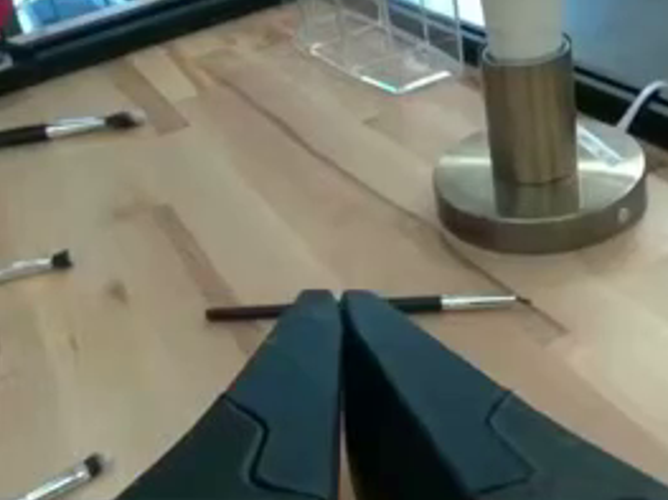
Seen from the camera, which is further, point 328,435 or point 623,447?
point 623,447

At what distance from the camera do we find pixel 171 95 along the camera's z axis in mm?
616

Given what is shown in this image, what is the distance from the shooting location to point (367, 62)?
0.588 m

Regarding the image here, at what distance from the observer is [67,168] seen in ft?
1.760

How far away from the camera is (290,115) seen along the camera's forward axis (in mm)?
544

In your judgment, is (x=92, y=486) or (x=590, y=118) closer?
(x=92, y=486)

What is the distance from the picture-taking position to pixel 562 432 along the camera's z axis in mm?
71

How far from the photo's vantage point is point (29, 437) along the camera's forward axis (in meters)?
0.328

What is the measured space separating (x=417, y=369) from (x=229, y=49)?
2.079ft

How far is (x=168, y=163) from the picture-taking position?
51.7cm

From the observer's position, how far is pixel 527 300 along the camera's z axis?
34.7 centimetres

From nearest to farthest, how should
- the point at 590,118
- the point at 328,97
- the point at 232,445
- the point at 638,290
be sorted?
the point at 232,445, the point at 638,290, the point at 590,118, the point at 328,97

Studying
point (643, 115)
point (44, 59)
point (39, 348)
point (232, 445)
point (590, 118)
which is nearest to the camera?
point (232, 445)

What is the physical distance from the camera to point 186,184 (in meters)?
0.489

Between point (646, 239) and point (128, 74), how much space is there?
1.486 feet

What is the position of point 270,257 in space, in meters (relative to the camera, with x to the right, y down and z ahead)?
(-0.032, 0.003, 0.408)

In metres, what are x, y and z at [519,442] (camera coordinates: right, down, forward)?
(0.015, 0.015, 0.069)

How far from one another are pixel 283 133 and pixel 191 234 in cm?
11.6

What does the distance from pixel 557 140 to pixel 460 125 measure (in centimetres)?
11.9

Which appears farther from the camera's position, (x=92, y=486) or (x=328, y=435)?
(x=92, y=486)

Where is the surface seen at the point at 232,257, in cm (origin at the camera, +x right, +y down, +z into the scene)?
(-5.1, 0.3, 41.3)

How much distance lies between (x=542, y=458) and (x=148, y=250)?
0.385 m

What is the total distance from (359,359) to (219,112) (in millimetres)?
499
